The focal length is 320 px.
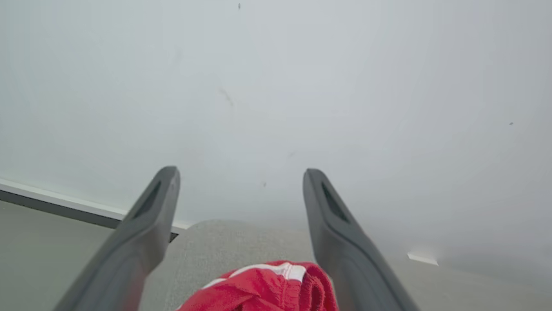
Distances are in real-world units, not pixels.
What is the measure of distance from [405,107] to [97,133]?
1.965 ft

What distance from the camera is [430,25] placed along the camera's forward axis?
19.60 inches

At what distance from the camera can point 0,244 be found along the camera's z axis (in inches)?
23.54

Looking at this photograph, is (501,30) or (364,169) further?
(364,169)

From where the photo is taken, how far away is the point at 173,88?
56.6 cm

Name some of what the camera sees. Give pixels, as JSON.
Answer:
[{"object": "seat", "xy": [511, 306]}]

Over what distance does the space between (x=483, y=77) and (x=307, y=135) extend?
298mm

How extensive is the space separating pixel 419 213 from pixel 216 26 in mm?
545

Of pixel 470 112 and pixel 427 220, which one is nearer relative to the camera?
pixel 470 112

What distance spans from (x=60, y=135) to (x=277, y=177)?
0.47 metres

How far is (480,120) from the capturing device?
57.0 centimetres

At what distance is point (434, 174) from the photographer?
2.064 feet

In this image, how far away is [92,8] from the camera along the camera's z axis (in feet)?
1.64

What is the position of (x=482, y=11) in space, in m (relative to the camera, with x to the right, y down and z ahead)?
(0.304, -0.213, 0.484)

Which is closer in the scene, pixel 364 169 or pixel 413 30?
pixel 413 30

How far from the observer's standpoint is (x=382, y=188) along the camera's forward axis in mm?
654

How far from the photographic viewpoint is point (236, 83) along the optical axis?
0.56 m

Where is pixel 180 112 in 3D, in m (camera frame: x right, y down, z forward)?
(-0.184, -0.083, 0.589)
